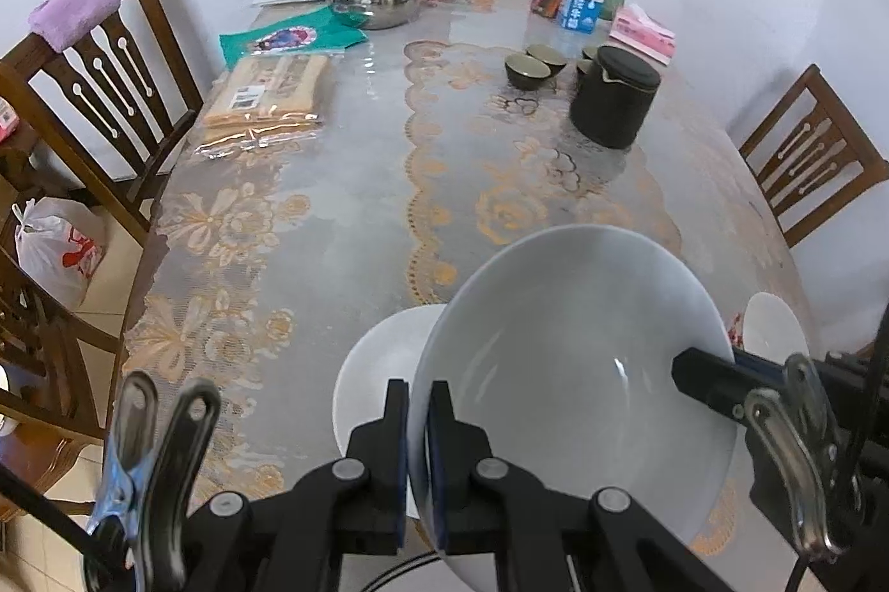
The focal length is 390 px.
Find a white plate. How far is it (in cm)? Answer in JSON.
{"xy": [388, 352], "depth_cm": 23.6}
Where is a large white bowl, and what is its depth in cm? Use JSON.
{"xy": [555, 349], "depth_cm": 14.5}
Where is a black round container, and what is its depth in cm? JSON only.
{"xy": [611, 104], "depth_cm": 36.1}
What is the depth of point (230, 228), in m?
0.330
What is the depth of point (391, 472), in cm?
7.9
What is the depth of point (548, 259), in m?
0.124
